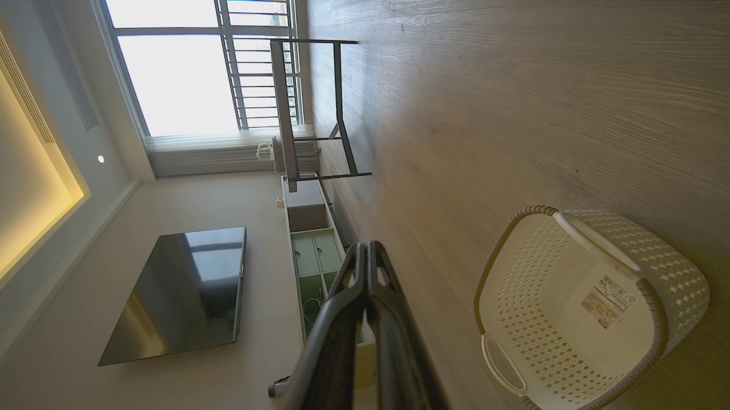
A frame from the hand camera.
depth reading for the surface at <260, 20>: 122.2 in
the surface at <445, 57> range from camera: 35.3 in
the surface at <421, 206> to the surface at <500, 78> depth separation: 19.3 in
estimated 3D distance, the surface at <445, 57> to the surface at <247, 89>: 124.1 in
